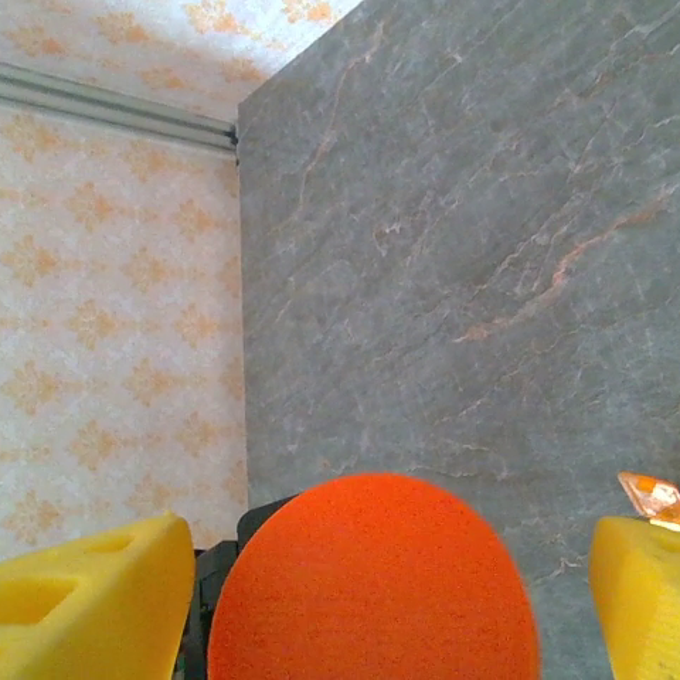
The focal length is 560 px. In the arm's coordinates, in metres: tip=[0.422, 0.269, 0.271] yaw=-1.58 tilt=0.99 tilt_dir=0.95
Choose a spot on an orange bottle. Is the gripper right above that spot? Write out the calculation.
Orange bottle: pixel (373, 624)
Spot straight below the gripper: (391, 543)
Gap right in the image ≈ 0.008 m (as if seen from straight overhead; perspective puts the point's pixel left of the landing spot)
Gap up in the image ≈ -0.008 m
Image right, in the arm's axes = (cos(yaw), sin(yaw)) = (cos(-1.58), sin(-1.58)) = (-0.009, -1.000)
Image up, in the arm's axes = (-sin(yaw), cos(yaw)) = (1.000, -0.009)
Move = gap right * image right + gap up * image up = 0.008 * (-0.009, -1.000) + (-0.008) * (1.000, -0.009) = (-0.008, -0.008) m
Target = tip + move = (0.422, 0.269) + (-0.008, -0.008) = (0.414, 0.261) m
Length of the move = sqrt((-0.008)^2 + (-0.008)^2) = 0.011 m
Lined up (within 0.02 m)? 0.011 < 0.02, so yes
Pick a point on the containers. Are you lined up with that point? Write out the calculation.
Containers: pixel (656, 499)
Spot straight below the gripper: (391, 543)
Gap right in the image ≈ -0.054 m (as if seen from straight overhead; perspective puts the point's pixel right of the landing spot)
Gap up in the image ≈ -0.034 m (as if seen from straight overhead; perspective puts the point's pixel above the landing spot)
Image right, in the arm's axes = (cos(yaw), sin(yaw)) = (cos(-1.58), sin(-1.58)) = (-0.009, -1.000)
Image up, in the arm's axes = (-sin(yaw), cos(yaw)) = (1.000, -0.009)
Move = gap right * image right + gap up * image up = -0.054 * (-0.009, -1.000) + (-0.034) * (1.000, -0.009) = (-0.034, 0.054) m
Target = tip + move = (0.422, 0.269) + (-0.034, 0.054) = (0.388, 0.323) m
Length of the move = sqrt((-0.034)^2 + 0.054^2) = 0.064 m
Lined up (within 0.02 m)? 0.064 >= 0.02, so no
